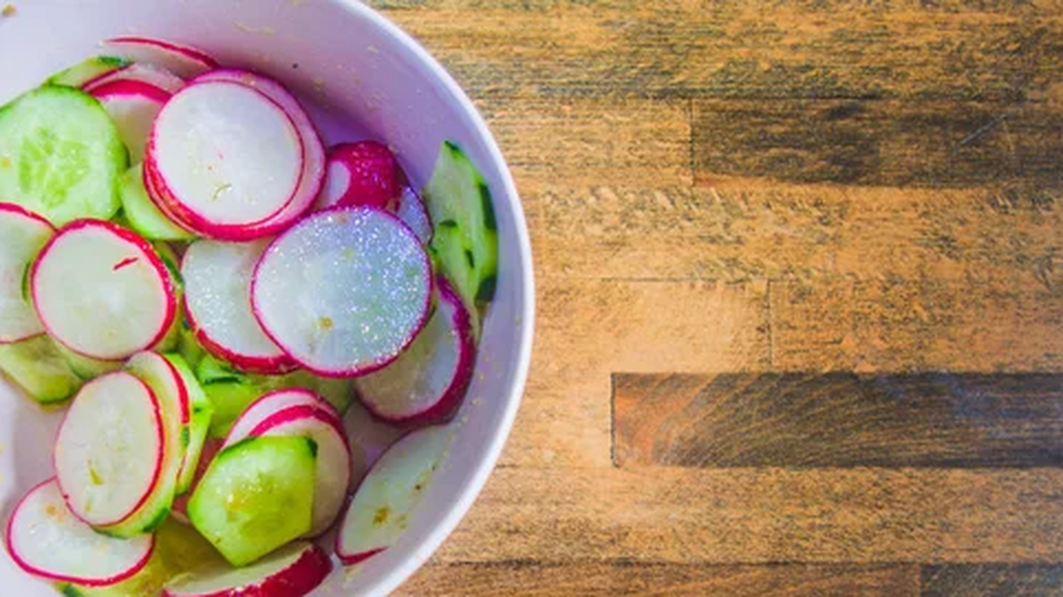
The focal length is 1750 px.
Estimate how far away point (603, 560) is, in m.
0.382
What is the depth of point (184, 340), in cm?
35.6
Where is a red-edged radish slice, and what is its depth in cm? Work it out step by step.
Pixel: (342, 291)
Edges: (261, 324), (428, 256)
Apparent size = √((428 - 261)² + (324 - 256)²) = 180 px
Real size ≈ 3.6 cm
Distance from the camera = focal length × real size / apparent size = 1750 × 3.6 / 180 = 35.0 cm
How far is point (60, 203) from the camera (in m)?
0.350
